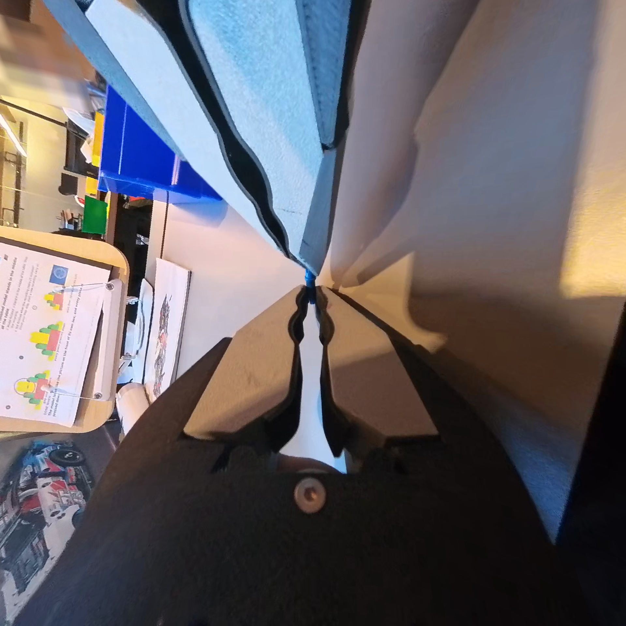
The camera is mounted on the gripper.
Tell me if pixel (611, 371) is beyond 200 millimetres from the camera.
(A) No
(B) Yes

A

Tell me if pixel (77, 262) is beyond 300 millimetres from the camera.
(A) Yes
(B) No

A

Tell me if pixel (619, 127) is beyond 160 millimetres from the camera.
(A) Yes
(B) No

B

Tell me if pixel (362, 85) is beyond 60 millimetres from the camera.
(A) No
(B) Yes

B

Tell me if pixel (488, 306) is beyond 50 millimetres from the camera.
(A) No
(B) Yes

B

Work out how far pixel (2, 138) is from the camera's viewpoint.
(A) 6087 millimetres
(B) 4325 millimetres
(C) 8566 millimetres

B

